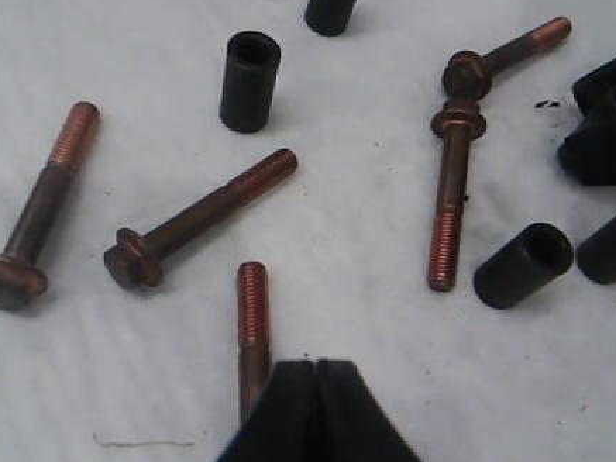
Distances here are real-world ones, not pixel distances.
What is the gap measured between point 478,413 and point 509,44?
0.489 feet

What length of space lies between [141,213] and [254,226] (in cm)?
3.7

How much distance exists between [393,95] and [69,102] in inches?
4.69

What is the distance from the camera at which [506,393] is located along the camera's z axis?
224mm

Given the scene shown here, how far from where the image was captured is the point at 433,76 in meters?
0.278

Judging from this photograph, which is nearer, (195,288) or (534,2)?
(195,288)

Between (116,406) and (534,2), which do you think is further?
(534,2)

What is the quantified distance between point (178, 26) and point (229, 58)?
0.052 metres

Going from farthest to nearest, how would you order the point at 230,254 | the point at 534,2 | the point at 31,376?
the point at 534,2 → the point at 230,254 → the point at 31,376

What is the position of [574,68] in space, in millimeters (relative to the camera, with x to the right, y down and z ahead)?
(113, -69, 297)

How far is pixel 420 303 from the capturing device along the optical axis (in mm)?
232

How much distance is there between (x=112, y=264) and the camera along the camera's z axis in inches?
8.05

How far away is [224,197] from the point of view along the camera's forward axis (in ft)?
0.728

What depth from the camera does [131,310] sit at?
0.211 m

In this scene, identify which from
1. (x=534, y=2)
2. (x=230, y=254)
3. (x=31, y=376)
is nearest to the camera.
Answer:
(x=31, y=376)

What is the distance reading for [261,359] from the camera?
0.205m

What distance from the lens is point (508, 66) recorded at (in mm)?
278

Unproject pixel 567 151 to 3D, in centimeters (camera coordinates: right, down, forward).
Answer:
(9.7, -3.0, 26.3)

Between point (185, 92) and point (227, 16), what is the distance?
41 millimetres

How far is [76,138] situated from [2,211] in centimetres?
3.2

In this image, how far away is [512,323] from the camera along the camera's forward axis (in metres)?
0.236

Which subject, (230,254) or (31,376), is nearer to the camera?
(31,376)

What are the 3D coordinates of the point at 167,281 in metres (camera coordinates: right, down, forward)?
(-0.044, 0.016, 0.217)
